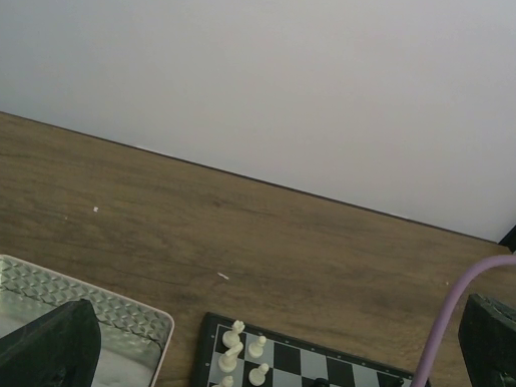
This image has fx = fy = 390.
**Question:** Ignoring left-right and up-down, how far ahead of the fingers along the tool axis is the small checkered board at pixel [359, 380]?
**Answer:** 0.22 meters

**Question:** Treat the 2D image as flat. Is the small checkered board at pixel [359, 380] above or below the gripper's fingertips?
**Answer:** below

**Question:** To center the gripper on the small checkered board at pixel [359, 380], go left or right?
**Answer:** right

